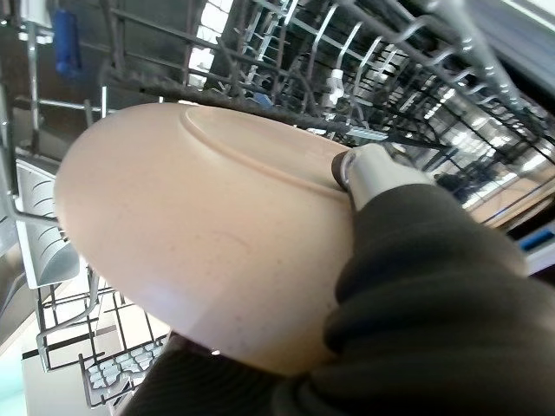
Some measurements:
Prompt: Depth to point [218, 148], please.
Response: About 3.7 inches

Prompt: Can you tell how far the beige plate @ [200, 250] is from the camera?
Response: About 3.1 inches

Prompt: In this picture, how far from the camera is point [97, 367]?
Response: About 12.8 inches

Prompt: Identify whichever of point [75, 271] and point [188, 143] lies farther from the camera.
Response: Point [75, 271]

Prompt: Can you measure point [218, 148] to the beige plate @ [200, 250]?
Response: About 1.5 inches

Prompt: depth from camera for point [108, 276]
Response: About 3.3 inches

Prompt: Point [96, 379] closer than 7 inches to the lens? Write 1 for yes and 0 for no.
Response: 0

Prompt: Could you estimate how far point [207, 185] is from the camera?
Response: About 3.4 inches

